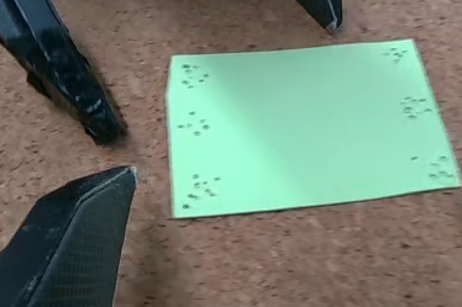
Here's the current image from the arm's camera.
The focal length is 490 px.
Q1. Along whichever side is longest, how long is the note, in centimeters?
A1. 7.5 centimetres

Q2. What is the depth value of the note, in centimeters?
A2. 13.2 centimetres

